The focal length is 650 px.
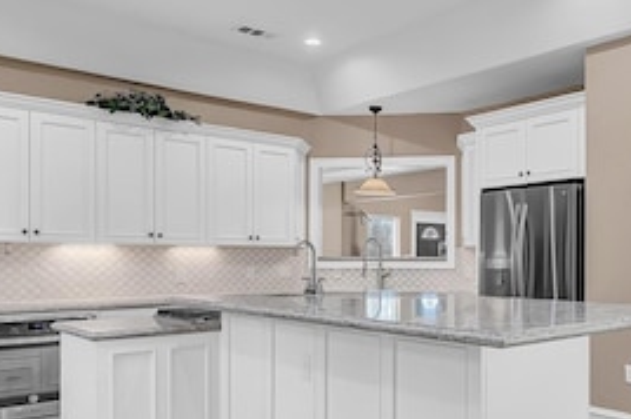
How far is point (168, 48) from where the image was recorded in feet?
19.8

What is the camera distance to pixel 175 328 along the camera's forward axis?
134 inches

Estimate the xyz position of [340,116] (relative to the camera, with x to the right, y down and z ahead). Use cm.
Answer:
(32, -94, 688)

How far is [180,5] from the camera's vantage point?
17.6ft

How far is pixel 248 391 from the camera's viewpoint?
325 centimetres

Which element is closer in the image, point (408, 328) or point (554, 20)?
point (408, 328)

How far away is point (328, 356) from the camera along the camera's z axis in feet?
8.76

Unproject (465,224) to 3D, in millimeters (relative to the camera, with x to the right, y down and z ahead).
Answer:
(1449, 152, 6006)

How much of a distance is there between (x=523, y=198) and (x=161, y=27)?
132 inches

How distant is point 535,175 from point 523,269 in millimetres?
711

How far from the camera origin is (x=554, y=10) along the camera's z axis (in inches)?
170

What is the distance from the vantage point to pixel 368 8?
5.17 metres

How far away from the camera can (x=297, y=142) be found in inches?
260

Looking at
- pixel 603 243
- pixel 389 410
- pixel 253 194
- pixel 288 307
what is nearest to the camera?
pixel 389 410

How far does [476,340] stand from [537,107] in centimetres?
332

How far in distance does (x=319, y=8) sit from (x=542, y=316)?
12.0 feet

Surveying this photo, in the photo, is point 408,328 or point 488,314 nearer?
point 408,328

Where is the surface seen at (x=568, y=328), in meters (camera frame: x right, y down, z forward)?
(0.78, 0.36, 1.85)

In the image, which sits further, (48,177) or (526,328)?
(48,177)

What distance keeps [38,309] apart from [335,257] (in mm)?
2844

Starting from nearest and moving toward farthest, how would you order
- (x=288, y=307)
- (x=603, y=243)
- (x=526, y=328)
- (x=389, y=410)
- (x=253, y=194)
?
1. (x=526, y=328)
2. (x=389, y=410)
3. (x=288, y=307)
4. (x=603, y=243)
5. (x=253, y=194)

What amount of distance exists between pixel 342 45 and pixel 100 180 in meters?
2.38

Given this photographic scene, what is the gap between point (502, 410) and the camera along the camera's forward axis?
6.68ft
